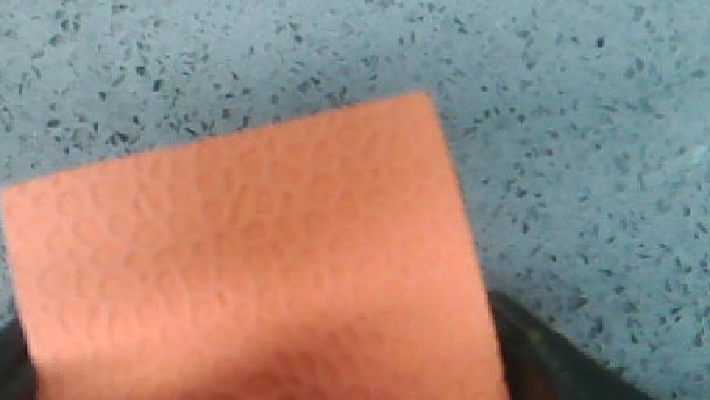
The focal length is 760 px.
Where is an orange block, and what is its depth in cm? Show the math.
Pixel: (256, 310)
Opposite edges: (37, 398), (492, 326)
Apparent size = √((492 − 37)² + (398 − 326)²) = 461 px
True size ≈ 5.6 cm
Distance from the camera = focal length × true size / apparent size = 760 × 5.6 / 461 = 9.2 cm
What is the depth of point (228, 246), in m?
0.096
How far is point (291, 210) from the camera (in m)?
0.098
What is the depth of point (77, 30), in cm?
17.5
